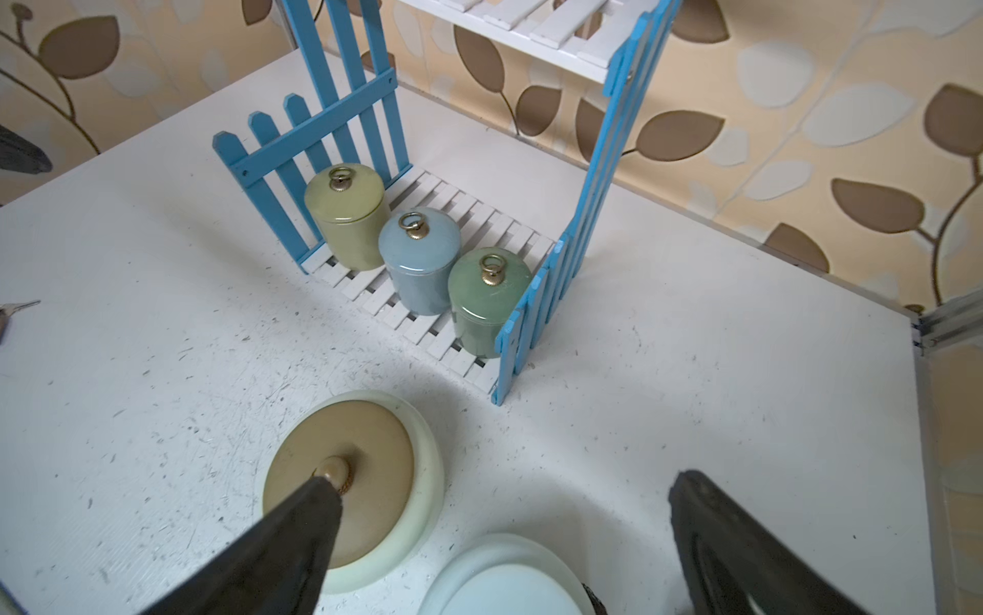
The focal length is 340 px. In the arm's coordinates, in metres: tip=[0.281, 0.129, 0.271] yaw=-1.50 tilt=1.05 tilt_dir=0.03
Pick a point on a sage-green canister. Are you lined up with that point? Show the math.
Sage-green canister: pixel (343, 197)
Going straight down, the gripper lands at: (479, 529)
Offset right in the image ≈ -0.153 m
Offset up in the image ≈ 0.263 m
Image right, in the arm's axes = (cos(yaw), sin(yaw)) = (cos(-1.50), sin(-1.50)) = (0.071, -0.997)
Image up, in the arm's axes = (-sin(yaw), cos(yaw)) = (0.997, 0.071)
Move = offset right × image right + offset up × image up = -0.153 × (0.071, -0.997) + 0.263 × (0.997, 0.071) = (0.251, 0.171) m
New position = tip + move = (0.281, 0.129) + (0.251, 0.171) = (0.532, 0.300) m
Distance to move = √(0.251² + 0.171²) = 0.304 m
Lined up (within 0.02 m)? 0.304 ≥ 0.02, so no
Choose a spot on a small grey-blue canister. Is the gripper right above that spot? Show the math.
Small grey-blue canister: pixel (421, 236)
Going straight down, the gripper lands at: (479, 529)
Offset right in the image ≈ -0.068 m
Offset up in the image ≈ 0.220 m
Image right, in the arm's axes = (cos(yaw), sin(yaw)) = (cos(-1.50), sin(-1.50)) = (0.071, -0.997)
Image up, in the arm's axes = (-sin(yaw), cos(yaw)) = (0.997, 0.071)
Move = offset right × image right + offset up × image up = -0.068 × (0.071, -0.997) + 0.220 × (0.997, 0.071) = (0.215, 0.083) m
New position = tip + move = (0.281, 0.129) + (0.215, 0.083) = (0.496, 0.212) m
Distance to move = √(0.215² + 0.083²) = 0.230 m
Lined up (within 0.02 m)? 0.230 ≥ 0.02, so no
